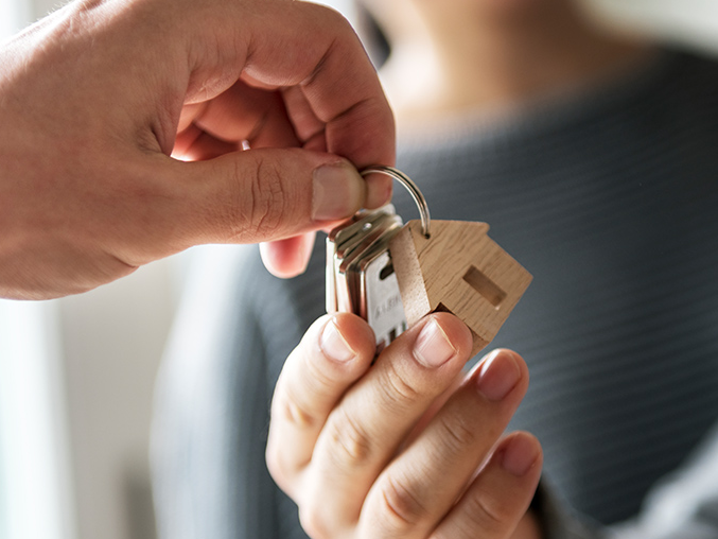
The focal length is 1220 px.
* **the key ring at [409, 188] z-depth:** 34.6 cm
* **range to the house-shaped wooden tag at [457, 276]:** 33.3 cm
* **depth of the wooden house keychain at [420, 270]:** 32.8 cm
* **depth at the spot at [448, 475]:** 33.7 cm
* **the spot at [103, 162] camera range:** 30.2 cm
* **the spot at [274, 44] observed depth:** 32.9 cm
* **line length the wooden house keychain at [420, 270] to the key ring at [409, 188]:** 3.0 cm
